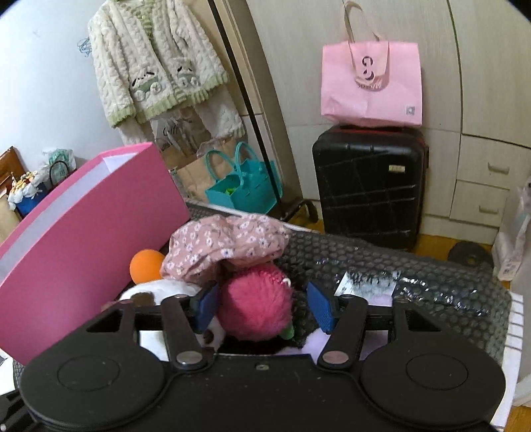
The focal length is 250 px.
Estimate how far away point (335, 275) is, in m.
0.180
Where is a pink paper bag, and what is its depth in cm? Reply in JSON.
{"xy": [371, 83], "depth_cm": 56.8}
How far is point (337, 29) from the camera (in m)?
0.578
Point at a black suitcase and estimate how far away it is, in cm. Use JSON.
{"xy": [368, 185], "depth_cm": 69.0}
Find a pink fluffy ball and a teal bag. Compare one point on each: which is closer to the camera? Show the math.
Pink fluffy ball: pixel (255, 302), depth ≈ 14.0 cm
Teal bag: pixel (245, 185), depth ≈ 99.4 cm
Depths: 14.0 < 99.4
Closer to the camera: pink fluffy ball
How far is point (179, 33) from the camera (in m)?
0.770
